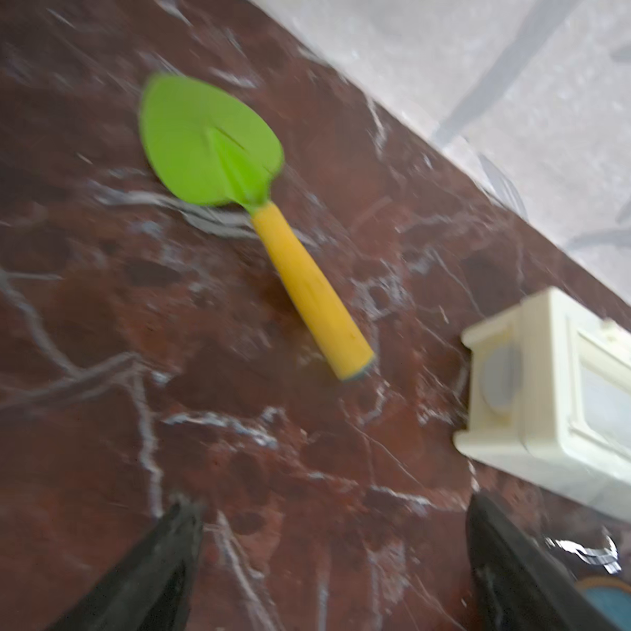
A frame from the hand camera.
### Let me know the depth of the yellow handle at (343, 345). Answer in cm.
Roughly 19.5 centimeters.

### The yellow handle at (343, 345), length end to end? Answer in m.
I'd put the yellow handle at (343, 345) at 0.101 meters.

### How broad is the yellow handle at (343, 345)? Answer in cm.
Approximately 2.2 centimeters.

